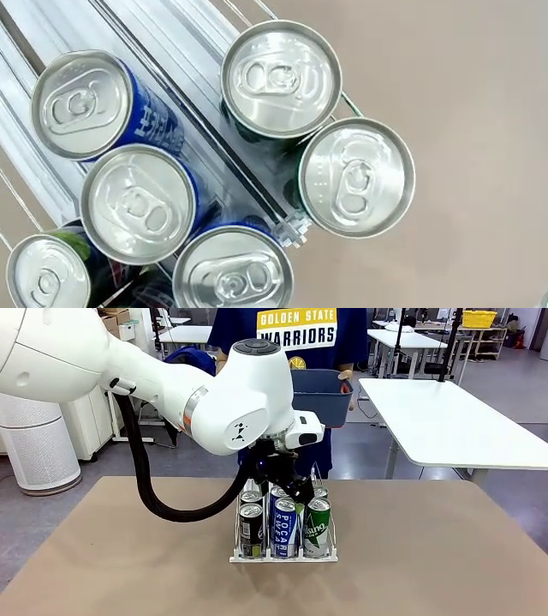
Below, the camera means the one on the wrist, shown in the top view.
Distance of the cans at [139, 205] from the lens? That's 16.5 centimeters.
Before I do anything, I need to know how wide the cans at [139, 205] is. Just about 5.1 centimeters.
